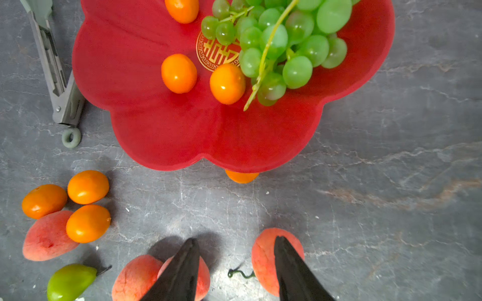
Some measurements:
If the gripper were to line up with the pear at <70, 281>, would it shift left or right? left
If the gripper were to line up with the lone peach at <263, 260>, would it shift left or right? right
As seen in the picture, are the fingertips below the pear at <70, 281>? no
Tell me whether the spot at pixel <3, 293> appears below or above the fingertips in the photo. below
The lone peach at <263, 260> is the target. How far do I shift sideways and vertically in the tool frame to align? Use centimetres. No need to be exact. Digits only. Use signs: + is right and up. (2, -3)
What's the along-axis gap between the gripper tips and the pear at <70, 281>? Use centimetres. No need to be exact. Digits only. 3
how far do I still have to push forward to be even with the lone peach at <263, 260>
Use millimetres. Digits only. 12
